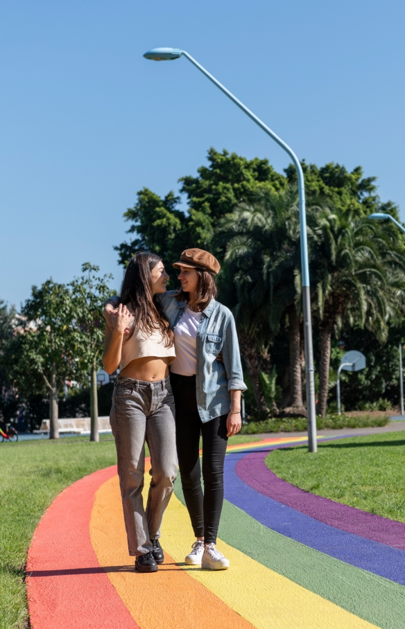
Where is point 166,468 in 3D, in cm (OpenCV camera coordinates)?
(-22, 97, 446)

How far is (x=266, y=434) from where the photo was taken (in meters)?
24.2

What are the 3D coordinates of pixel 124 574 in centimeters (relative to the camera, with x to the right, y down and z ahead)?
(-48, 159, 434)

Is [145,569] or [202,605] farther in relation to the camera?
[145,569]

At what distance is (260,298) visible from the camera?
2822 cm

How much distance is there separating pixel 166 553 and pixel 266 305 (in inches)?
931

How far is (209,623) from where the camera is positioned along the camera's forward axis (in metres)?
3.35

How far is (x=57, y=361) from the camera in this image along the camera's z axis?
2653 cm

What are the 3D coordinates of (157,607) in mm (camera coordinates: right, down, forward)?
(-228, 1500, 3627)

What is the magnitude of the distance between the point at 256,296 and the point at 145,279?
2369 cm

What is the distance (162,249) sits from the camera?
131 feet

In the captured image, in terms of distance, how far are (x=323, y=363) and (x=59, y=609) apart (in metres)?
26.6

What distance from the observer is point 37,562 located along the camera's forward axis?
4781mm

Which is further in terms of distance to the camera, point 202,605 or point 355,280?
point 355,280

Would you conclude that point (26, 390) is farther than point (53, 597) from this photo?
Yes

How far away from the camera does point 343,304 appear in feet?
96.4

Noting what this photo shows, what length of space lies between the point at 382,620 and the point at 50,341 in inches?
942

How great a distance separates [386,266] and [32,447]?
16907mm

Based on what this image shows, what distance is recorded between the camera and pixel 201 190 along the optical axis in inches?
1609

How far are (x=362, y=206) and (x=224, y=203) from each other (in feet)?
26.4

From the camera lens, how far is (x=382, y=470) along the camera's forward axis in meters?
9.42

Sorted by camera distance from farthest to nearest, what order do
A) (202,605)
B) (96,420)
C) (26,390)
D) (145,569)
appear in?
(26,390)
(96,420)
(145,569)
(202,605)

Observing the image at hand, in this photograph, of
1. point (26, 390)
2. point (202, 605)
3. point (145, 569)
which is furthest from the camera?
point (26, 390)
